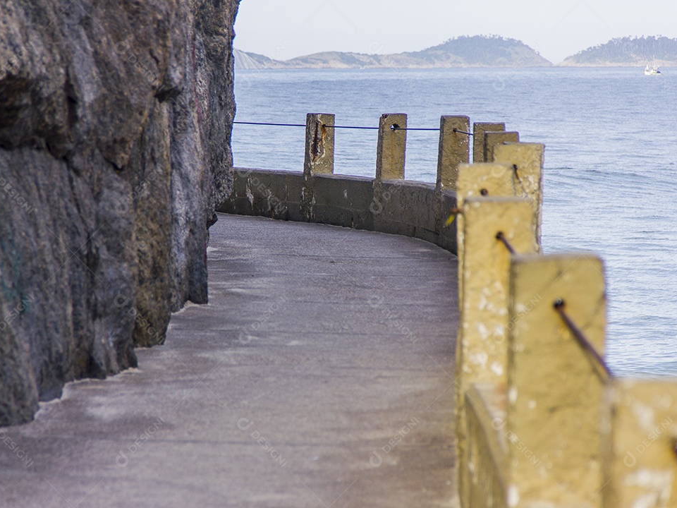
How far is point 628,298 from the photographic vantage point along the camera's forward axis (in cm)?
4197

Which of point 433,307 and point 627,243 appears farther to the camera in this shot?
point 627,243

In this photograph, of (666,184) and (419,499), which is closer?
(419,499)

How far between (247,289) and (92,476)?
943 centimetres

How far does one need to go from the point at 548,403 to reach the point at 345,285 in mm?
13076

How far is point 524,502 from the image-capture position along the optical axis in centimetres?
589

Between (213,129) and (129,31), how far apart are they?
7.13m

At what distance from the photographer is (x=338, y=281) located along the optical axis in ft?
63.1

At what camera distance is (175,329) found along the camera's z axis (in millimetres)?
15321

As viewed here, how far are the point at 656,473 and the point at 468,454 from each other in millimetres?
3635

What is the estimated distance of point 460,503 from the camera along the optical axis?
8534 mm

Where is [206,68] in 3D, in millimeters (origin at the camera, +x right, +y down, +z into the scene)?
(-1289, -1805, 19071)

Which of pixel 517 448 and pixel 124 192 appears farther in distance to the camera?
pixel 124 192

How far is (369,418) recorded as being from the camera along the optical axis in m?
10.9

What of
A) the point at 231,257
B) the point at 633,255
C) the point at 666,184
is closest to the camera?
the point at 231,257

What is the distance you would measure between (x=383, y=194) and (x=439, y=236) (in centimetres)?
272

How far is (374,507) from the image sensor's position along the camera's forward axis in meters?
8.51

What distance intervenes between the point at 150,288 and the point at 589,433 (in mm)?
8566

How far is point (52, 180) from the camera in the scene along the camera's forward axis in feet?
38.5

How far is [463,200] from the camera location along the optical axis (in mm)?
9503

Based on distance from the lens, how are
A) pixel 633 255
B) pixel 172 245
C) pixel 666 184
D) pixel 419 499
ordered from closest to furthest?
pixel 419 499, pixel 172 245, pixel 633 255, pixel 666 184

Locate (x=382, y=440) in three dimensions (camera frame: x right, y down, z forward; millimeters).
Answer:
(230, 972, 10197)

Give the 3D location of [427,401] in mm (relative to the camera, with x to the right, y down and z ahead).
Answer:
(521, 866, 11526)
